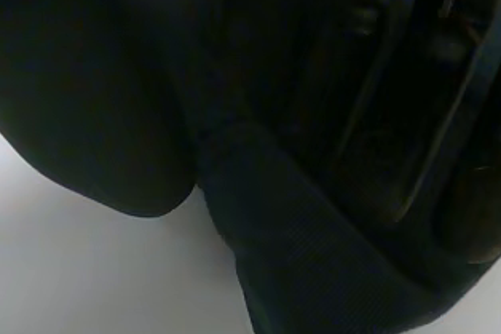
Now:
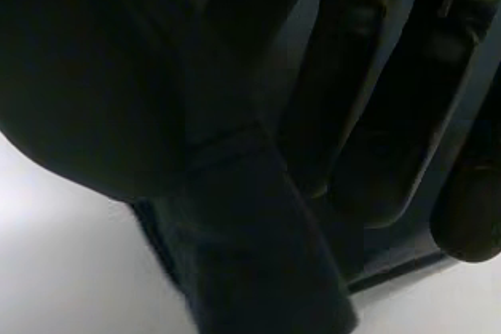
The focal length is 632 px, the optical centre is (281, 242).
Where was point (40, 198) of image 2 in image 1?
out of view
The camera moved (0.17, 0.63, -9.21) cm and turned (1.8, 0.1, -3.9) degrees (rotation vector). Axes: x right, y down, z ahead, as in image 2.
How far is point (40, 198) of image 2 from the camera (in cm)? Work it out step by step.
Same point in image 1: out of view, so can't triangulate
Estimated depth ≈ 20.7 cm
